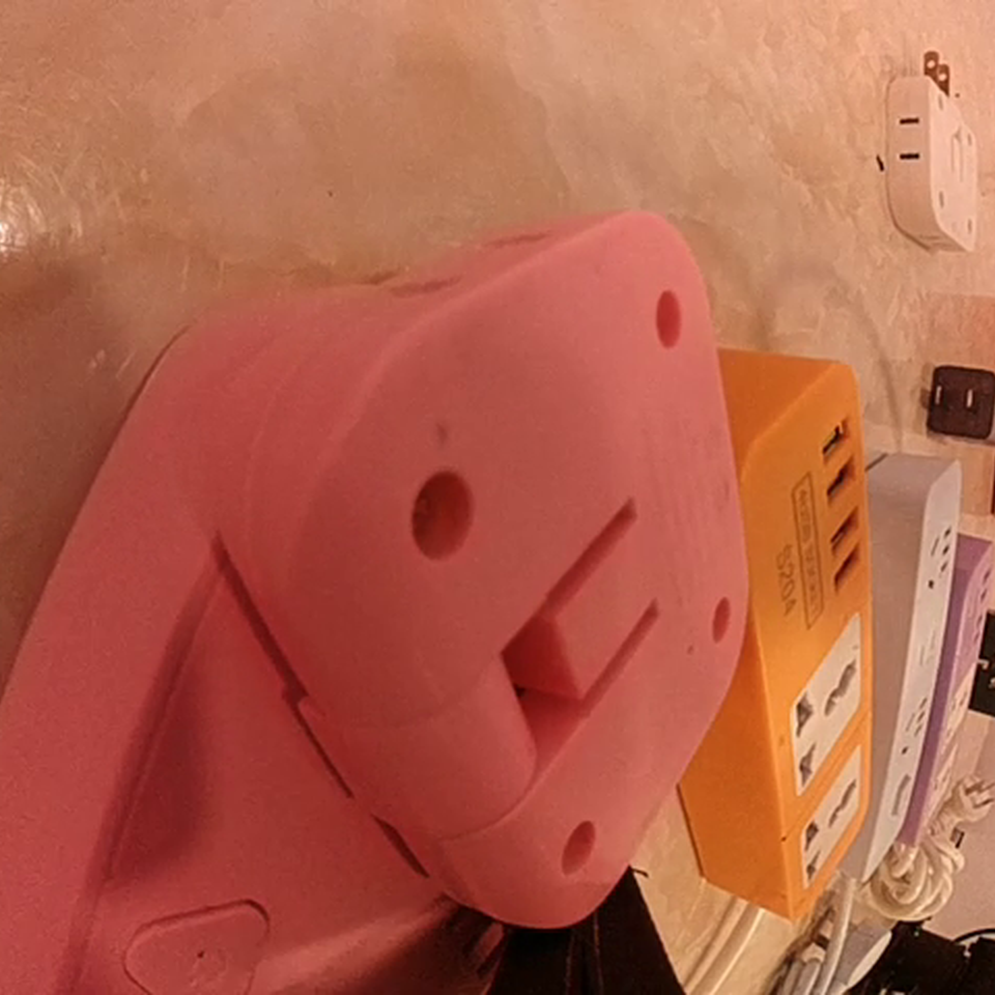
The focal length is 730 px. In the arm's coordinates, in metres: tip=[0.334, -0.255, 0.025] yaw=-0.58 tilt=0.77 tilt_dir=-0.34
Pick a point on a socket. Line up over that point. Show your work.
Socket: at (788, 730)
Going straight down, the gripper lands at: (462, 778)
Offset right in the picture ≈ 0.055 m
Offset up in the picture ≈ -0.006 m (as if seen from straight overhead; perspective puts the point's pixel above the landing spot)
Picture right, in the arm's axes = (cos(yaw), sin(yaw)) = (cos(-0.58), sin(-0.58)) = (0.836, -0.548)
Picture up, in the arm's axes = (-sin(yaw), cos(yaw)) = (0.548, 0.836)
Move = offset right · picture right + offset up · picture up = 0.055 · (0.836, -0.548) + (-0.006) · (0.548, 0.836) = (0.043, -0.035) m
Target = tip + move = (0.334, -0.255) + (0.043, -0.035) = (0.377, -0.290) m
Length of the move = √(0.043² + (-0.035)²) = 0.055 m
Lined up before moving (within 0.02 m)? 0.055 ≥ 0.02, so no
